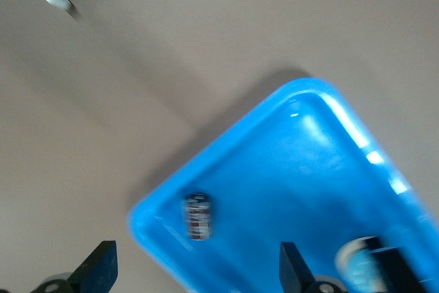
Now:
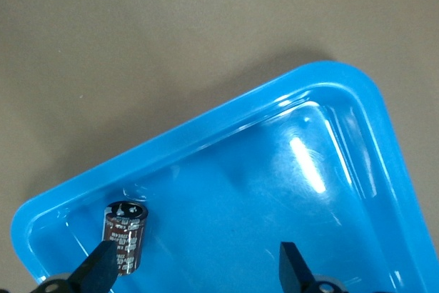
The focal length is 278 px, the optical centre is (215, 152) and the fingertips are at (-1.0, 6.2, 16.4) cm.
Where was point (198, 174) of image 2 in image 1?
[234, 166]
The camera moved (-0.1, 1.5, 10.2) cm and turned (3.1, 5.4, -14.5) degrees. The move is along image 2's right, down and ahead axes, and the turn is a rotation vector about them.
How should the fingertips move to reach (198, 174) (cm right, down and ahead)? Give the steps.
In image 1: (234, 166)
Lens distortion: small
Without the rotation = (234, 166) rotated by (-3.1, -5.4, 14.5) degrees = (202, 182)
Parallax in y = 182 - 174 = 8 px, too small to triangulate
Estimated depth ~ 20.2 cm
Right of the camera = (x - centre x) * depth / focal length = (198 - 215) * 20.2 / 278 = -1.2 cm
Down from the camera = (y - centre y) * depth / focal length = (174 - 152) * 20.2 / 278 = 1.6 cm
From the fingertips = (right, down, depth) - fingertips = (-1.2, 1.6, 20.2) - (-1.0, 6.2, 16.4) = (-0.2, -4.6, 3.8) cm
Between the fingers? no
